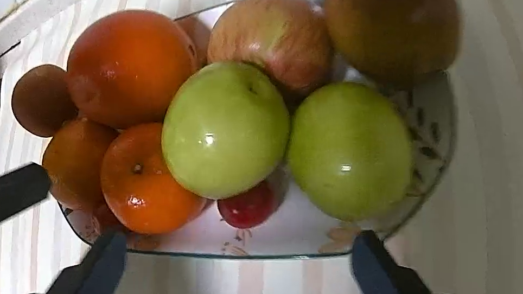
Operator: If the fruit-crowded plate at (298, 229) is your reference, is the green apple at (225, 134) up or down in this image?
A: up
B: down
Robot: A
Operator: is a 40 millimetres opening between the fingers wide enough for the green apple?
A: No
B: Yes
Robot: A
